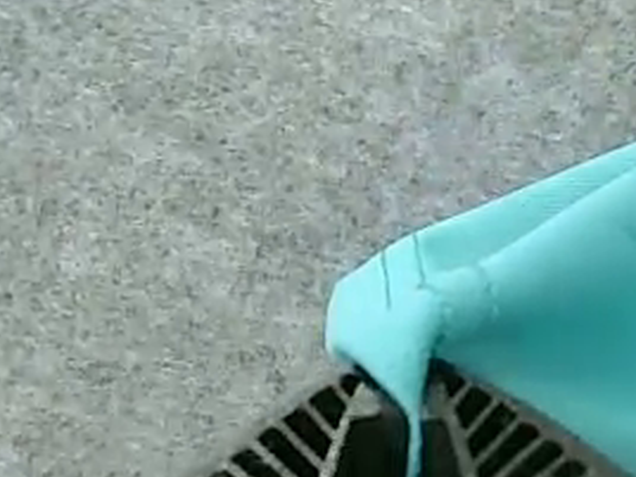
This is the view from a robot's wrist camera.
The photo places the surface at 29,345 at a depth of 24.2cm.
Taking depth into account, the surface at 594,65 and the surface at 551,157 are 2.6cm apart.
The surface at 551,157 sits 23.7cm from the camera.
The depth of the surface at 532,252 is 16.2cm.
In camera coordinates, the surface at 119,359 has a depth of 23.8cm.
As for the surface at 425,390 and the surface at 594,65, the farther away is the surface at 594,65.
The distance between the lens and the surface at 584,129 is 23.8cm.
